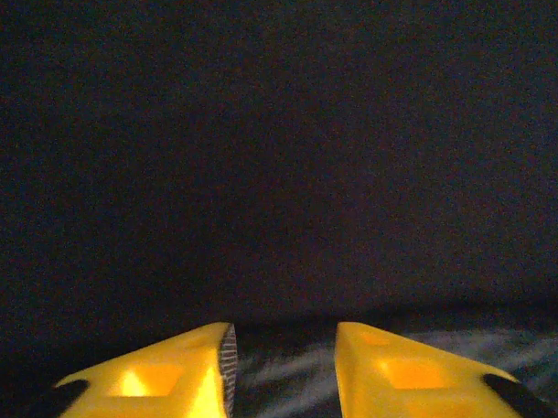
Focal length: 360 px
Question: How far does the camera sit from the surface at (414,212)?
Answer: Looking through the camera, the surface at (414,212) is about 12.5 cm away.

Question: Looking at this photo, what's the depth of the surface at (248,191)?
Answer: The camera's distance to the surface at (248,191) comes out to 10.4 cm.

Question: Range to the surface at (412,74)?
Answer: The surface at (412,74) appears at a camera distance of 11.1 cm.

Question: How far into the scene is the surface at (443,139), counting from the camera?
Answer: The range from the camera to the surface at (443,139) is 12.1 cm.

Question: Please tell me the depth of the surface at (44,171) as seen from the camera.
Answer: Relative to the camera, the surface at (44,171) sits at a depth of 8.7 cm.

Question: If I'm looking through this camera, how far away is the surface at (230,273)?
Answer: From the lens, the surface at (230,273) is about 10.9 cm away.

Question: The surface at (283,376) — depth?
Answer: The surface at (283,376) is at a depth of 12.6 cm.

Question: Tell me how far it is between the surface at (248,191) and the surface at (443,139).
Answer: The surface at (248,191) and the surface at (443,139) are 6.9 cm apart.

